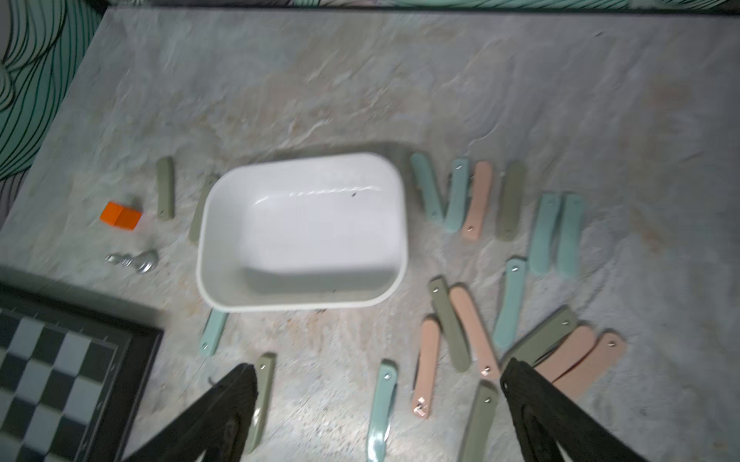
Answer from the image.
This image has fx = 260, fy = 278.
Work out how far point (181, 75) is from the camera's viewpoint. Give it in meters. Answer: Somewhere near 0.435 meters.
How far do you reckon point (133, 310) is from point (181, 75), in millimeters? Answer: approx 353 millimeters
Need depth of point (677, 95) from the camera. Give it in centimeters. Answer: About 33.7 centimeters.
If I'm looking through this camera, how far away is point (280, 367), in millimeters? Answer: Somewhere near 323 millimeters.
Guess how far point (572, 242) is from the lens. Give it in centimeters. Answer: The camera is 31.3 centimeters from point (572, 242).
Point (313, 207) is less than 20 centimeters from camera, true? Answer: No.
